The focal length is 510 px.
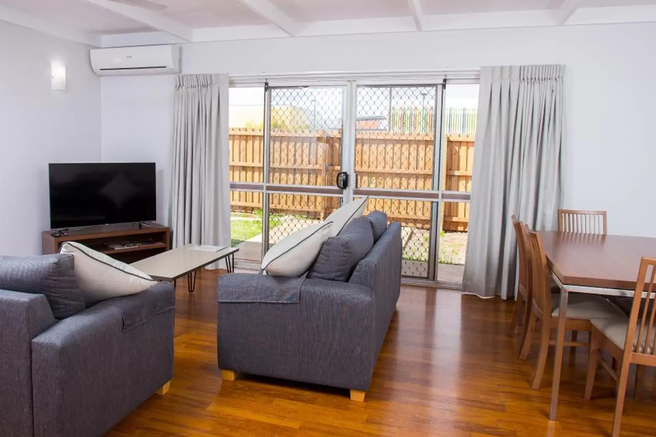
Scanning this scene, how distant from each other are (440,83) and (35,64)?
3.86 meters

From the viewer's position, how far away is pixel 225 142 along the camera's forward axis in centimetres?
531

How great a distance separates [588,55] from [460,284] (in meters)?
2.33

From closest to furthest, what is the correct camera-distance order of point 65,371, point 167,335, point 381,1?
point 65,371 → point 167,335 → point 381,1

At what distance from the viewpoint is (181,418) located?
253 cm

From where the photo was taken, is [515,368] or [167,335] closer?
[167,335]

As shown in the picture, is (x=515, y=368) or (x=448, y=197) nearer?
(x=515, y=368)

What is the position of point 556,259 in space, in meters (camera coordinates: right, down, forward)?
(1.27, 0.22, 3.01)

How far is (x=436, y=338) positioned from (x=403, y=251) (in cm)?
155

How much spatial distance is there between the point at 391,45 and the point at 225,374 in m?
3.40

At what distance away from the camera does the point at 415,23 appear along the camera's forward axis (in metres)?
4.62

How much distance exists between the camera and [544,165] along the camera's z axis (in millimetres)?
4599

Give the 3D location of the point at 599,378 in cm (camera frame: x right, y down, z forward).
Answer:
(162, 96, 327)

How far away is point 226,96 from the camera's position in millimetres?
5252

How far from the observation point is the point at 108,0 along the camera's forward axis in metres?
3.74

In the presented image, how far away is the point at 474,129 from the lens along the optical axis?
16.3 ft

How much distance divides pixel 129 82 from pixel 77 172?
1.31 meters

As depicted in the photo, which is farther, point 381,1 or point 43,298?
point 381,1

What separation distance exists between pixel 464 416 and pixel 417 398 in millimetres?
264

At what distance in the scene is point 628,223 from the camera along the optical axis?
182 inches

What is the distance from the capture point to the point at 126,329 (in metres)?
2.28

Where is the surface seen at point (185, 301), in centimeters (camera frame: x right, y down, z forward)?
(-125, 72, 443)

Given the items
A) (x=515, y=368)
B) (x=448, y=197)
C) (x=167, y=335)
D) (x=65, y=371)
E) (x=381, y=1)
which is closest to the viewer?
(x=65, y=371)
